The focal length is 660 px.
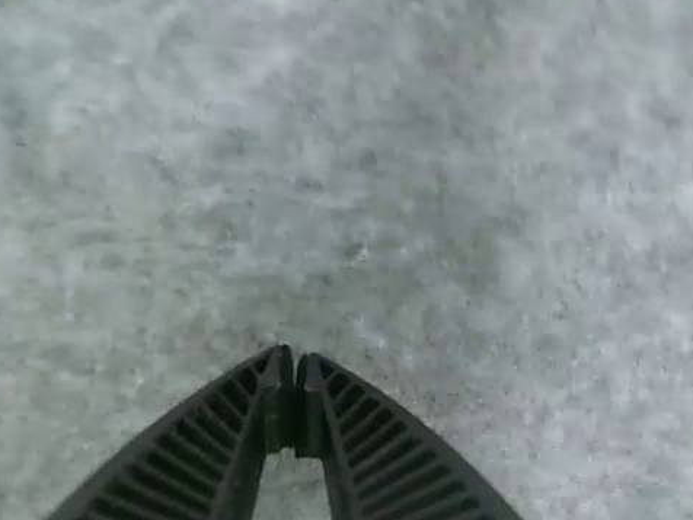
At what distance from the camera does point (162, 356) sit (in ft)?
0.462

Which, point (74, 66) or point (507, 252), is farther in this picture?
point (507, 252)

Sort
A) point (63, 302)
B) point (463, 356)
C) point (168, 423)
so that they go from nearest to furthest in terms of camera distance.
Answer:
point (168, 423)
point (63, 302)
point (463, 356)

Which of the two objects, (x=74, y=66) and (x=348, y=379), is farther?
(x=74, y=66)

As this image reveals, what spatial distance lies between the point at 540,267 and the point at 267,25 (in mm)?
87

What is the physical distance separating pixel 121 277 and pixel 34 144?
0.110 feet

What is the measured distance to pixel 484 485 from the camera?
3.58 inches

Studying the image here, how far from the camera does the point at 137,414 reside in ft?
0.455

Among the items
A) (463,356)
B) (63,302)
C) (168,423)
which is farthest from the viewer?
(463,356)

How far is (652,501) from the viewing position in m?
0.166

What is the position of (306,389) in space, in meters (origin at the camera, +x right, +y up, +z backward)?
(-0.007, -0.023, -0.117)

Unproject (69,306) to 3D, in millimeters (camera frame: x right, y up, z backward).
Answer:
(-58, -10, -137)

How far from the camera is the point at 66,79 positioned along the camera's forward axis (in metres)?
0.141

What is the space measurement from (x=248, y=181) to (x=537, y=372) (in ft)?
0.272

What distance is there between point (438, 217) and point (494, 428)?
5.2cm

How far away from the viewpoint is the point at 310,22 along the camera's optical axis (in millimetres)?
155

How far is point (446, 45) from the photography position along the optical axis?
16.3 cm

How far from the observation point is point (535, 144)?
0.167m

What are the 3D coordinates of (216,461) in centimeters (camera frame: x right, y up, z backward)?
(-2.0, -3.0, -10.0)

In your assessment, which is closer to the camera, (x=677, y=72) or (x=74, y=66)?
(x=74, y=66)

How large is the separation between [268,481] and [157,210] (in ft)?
0.209

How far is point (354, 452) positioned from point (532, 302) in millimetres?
79

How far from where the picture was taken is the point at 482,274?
160 millimetres
